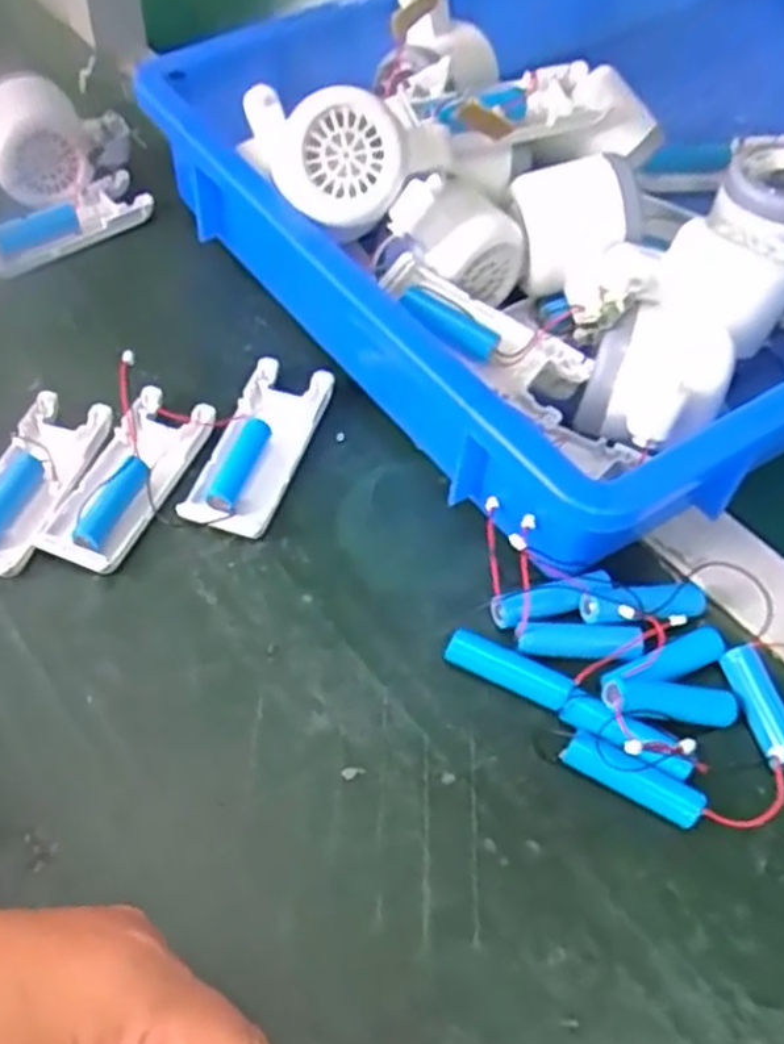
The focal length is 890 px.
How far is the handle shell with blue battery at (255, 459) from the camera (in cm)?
42.5
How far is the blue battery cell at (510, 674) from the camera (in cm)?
35.5
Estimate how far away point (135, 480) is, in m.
0.405
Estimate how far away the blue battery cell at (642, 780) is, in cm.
32.9
